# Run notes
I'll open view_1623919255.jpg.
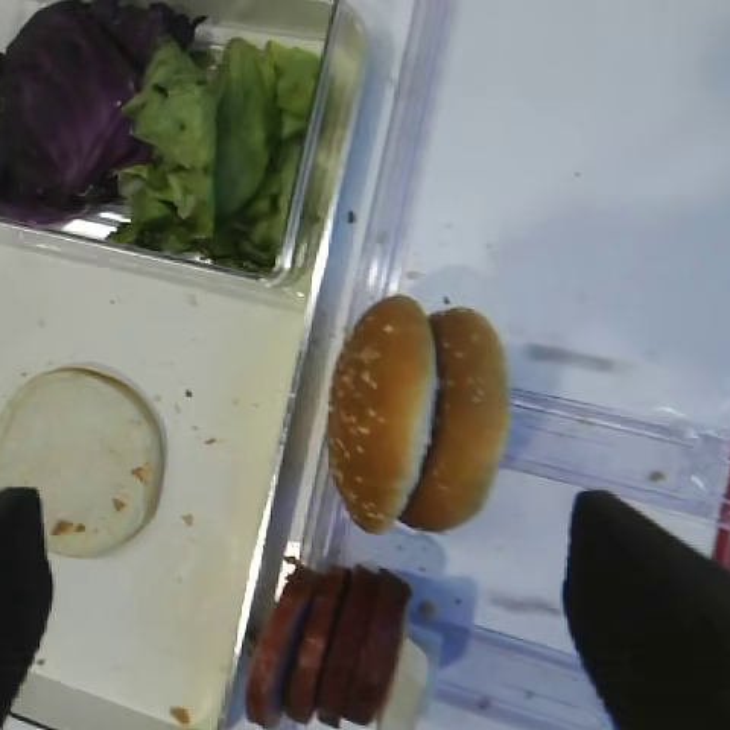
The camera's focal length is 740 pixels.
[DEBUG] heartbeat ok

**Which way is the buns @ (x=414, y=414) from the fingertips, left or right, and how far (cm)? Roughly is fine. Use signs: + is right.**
4

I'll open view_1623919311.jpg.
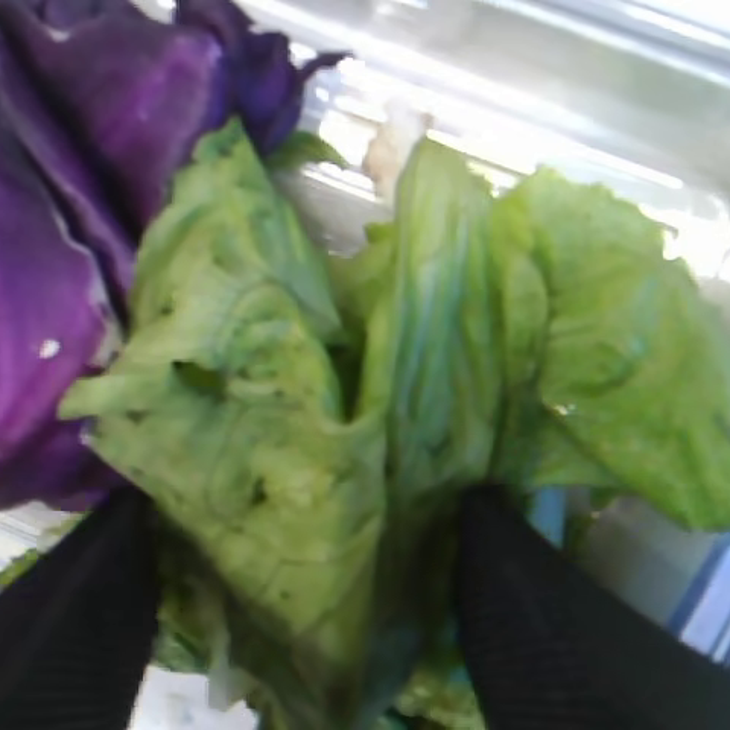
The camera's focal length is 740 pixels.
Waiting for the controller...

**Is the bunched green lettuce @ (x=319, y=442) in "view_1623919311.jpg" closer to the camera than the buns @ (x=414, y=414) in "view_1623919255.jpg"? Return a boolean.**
True

